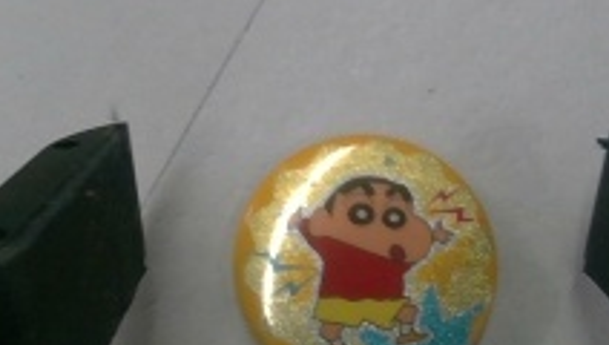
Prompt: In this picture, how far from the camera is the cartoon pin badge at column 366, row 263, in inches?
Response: Around 4.0 inches

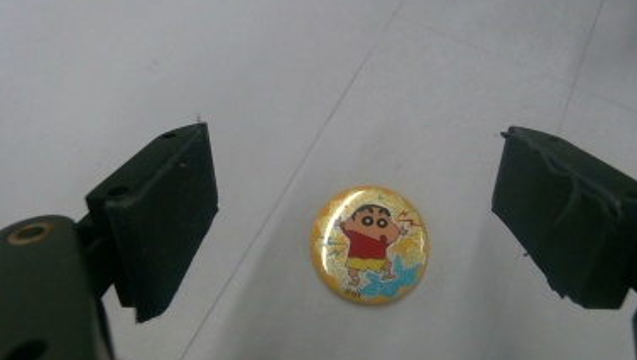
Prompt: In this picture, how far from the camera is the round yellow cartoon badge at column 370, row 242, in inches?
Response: Around 5.3 inches

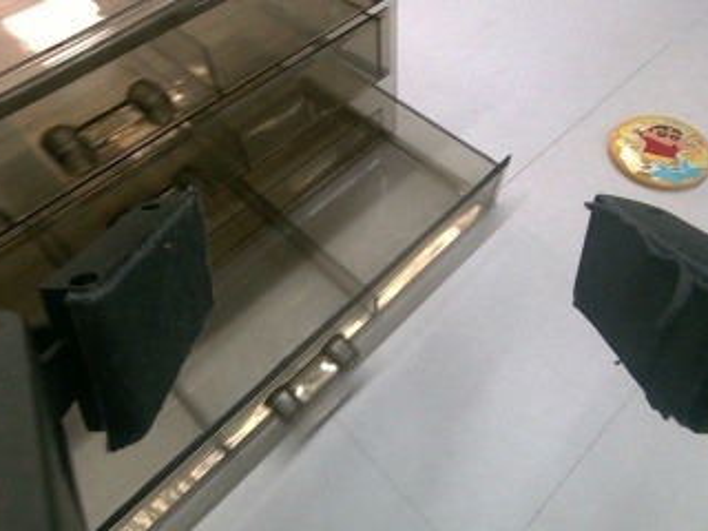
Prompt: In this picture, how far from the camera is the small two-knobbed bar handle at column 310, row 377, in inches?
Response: Around 6.3 inches

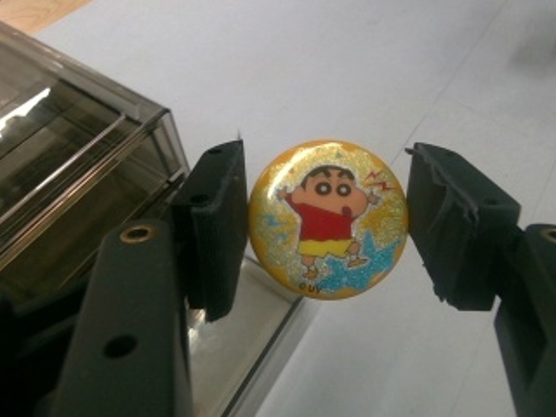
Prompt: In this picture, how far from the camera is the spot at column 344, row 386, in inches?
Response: Around 7.1 inches

